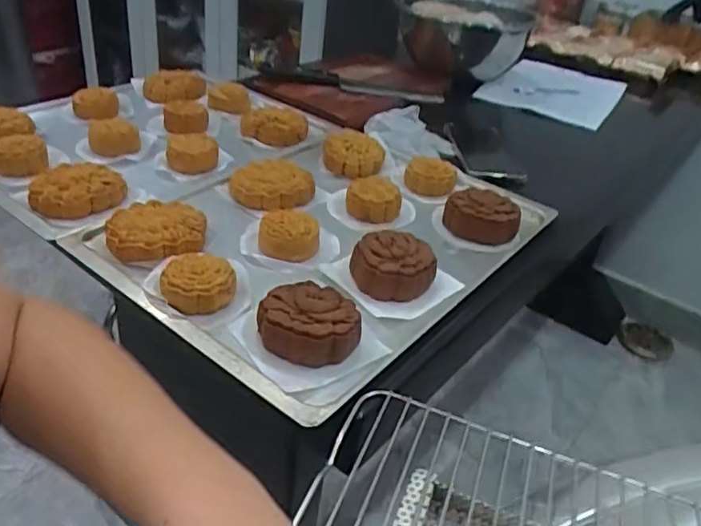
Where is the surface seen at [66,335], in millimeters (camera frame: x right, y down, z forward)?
(-163, 42, 337)

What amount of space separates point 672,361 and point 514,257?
1.441 meters

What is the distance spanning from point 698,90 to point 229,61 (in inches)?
53.65

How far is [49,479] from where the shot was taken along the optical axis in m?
1.130

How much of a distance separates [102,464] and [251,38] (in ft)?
5.950

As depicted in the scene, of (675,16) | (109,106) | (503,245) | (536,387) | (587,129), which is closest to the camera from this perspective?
(503,245)

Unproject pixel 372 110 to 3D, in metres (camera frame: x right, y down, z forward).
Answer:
(0.032, -0.219, 0.858)

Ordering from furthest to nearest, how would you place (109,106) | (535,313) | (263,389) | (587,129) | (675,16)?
(535,313) > (675,16) > (587,129) > (109,106) > (263,389)

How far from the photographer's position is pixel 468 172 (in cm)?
76.6

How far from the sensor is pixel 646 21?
1261mm

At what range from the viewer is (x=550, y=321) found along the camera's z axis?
1846mm

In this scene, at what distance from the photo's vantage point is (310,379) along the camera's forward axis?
0.442m

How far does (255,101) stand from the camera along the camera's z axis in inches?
35.86

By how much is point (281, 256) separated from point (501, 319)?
22.4 centimetres

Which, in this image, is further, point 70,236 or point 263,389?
point 70,236

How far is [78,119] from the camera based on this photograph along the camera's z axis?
79.2 centimetres

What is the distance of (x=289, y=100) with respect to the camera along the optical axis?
91.8cm

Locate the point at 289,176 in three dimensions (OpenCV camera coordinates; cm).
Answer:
(-6.8, -9.6, 66.5)

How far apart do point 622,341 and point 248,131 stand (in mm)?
1463

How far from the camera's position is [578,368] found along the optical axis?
184.8 centimetres

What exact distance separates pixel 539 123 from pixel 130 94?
0.633 m

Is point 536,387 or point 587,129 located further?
point 536,387

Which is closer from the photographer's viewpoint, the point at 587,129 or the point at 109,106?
the point at 109,106
